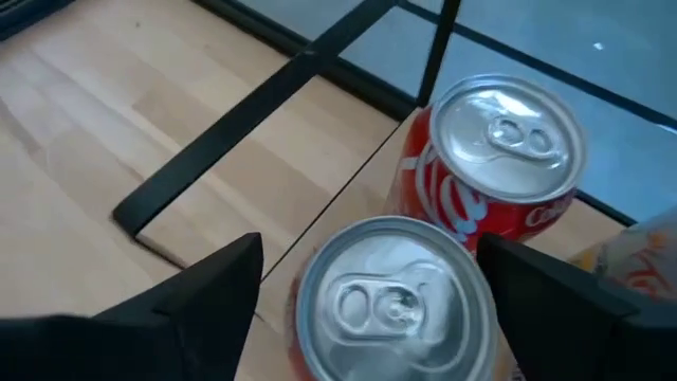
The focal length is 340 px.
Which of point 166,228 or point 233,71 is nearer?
point 166,228

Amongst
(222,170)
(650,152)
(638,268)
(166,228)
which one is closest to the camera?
(638,268)

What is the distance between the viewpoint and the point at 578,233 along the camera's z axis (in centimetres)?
22.9

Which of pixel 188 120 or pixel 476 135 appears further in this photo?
pixel 188 120

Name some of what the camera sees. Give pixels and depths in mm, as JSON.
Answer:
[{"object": "red can", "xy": [497, 159], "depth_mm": 118}, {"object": "black rail", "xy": [212, 138], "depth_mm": 107}, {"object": "silver-topped can", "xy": [397, 302], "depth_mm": 96}]

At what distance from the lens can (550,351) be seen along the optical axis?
2.97 inches

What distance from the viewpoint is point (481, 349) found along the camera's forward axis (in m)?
0.090

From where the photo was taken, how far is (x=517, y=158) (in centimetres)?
11.8

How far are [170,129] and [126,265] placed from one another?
13.2 cm

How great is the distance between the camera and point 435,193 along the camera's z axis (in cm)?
12.3

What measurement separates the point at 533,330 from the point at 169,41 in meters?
0.435

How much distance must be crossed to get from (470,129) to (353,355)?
0.277ft

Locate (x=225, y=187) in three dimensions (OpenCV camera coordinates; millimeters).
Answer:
(-99, -4, 299)

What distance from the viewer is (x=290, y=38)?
36.2cm

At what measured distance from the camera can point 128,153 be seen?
1.038 feet

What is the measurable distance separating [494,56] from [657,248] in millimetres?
1539

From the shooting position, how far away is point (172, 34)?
0.389 meters

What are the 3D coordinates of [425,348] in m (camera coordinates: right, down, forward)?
(0.023, 0.042, 0.091)
